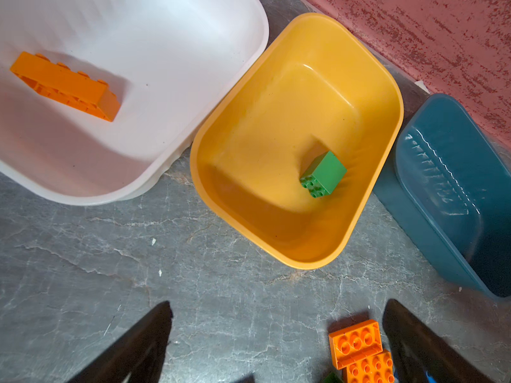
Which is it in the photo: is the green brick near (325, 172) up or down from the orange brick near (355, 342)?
Up.
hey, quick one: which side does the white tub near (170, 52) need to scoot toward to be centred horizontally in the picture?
Right.
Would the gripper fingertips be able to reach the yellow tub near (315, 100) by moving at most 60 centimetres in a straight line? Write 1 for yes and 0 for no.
1
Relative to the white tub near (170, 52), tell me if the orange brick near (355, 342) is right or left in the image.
Right.
